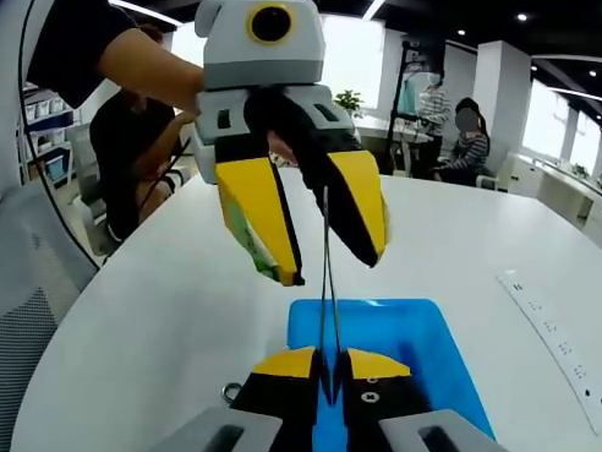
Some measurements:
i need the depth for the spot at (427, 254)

Estimated at 0.345 metres.

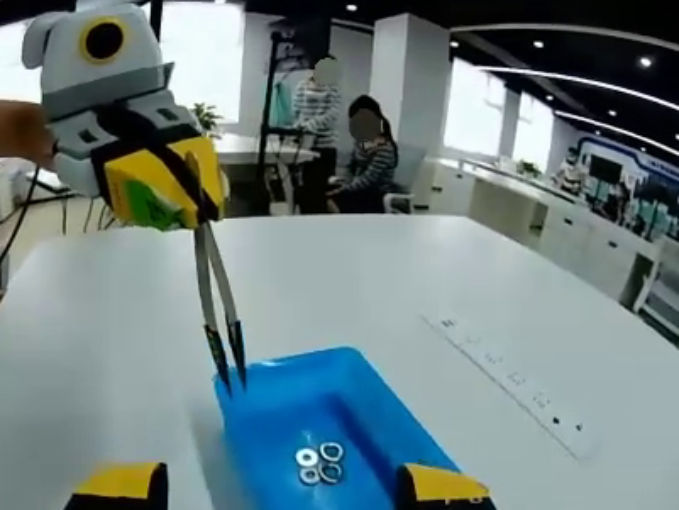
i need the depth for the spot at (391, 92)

Estimated at 3.970 metres.

